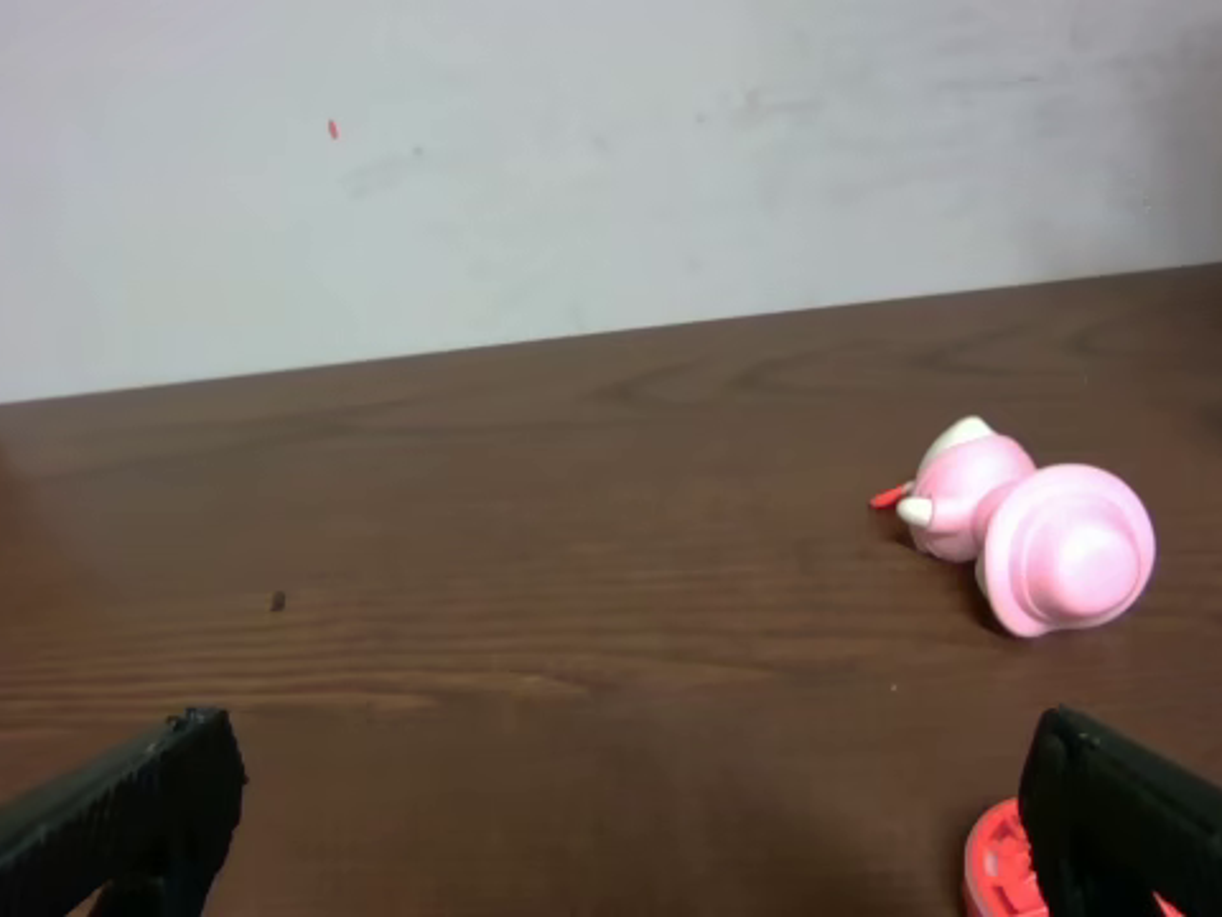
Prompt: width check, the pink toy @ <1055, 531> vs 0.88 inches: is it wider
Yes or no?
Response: Yes

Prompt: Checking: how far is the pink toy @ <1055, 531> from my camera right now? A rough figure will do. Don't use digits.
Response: Twelve inches

